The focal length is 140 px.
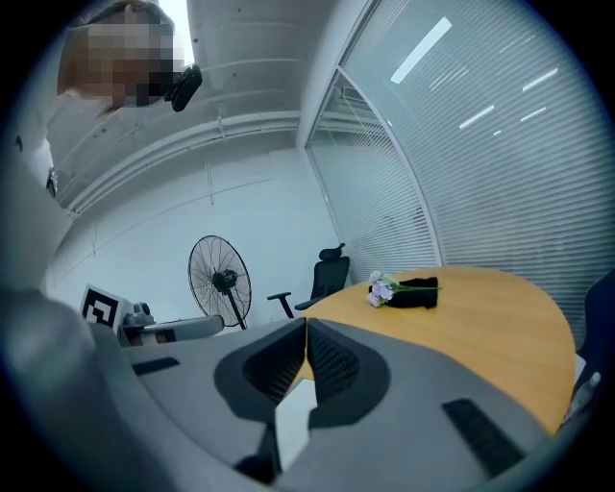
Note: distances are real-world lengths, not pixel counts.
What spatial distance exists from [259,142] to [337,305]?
2.43m

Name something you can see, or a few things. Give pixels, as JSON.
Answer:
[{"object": "notebook", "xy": [293, 422]}]

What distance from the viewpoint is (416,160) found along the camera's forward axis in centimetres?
63.3

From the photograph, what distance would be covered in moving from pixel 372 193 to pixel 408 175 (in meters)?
0.35

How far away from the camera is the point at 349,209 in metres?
1.38

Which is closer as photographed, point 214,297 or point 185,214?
point 214,297

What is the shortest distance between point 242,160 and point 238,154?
0.15m

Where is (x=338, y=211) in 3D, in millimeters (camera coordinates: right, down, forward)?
(330, -372, 1592)

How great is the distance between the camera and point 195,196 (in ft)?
5.20

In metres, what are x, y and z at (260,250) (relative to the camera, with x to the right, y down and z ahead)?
(-0.592, 0.070, 1.694)

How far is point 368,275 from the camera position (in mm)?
1377

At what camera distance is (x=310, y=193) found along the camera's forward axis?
1.92 m

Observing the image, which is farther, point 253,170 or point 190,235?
point 253,170

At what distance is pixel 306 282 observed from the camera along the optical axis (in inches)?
69.01

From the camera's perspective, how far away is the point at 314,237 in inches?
72.48

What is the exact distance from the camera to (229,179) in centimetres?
172.2

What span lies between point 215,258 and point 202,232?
749mm
